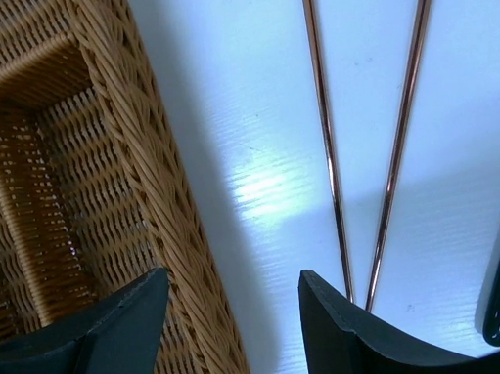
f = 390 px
(1) To move the fork at (x=499, y=321) onto the spot of the woven divider at (x=56, y=185) by the shortest path, which way does it go in the image, left or right?
Solution: Left.
(2) If the woven divider at (x=56, y=185) switched sides relative to the gripper, would it end up on the camera's left?
Solution: No.
(3) On a centred gripper, which side is a bumper pad against the fork at (x=499, y=321) least needed, left or right?
Solution: Left.
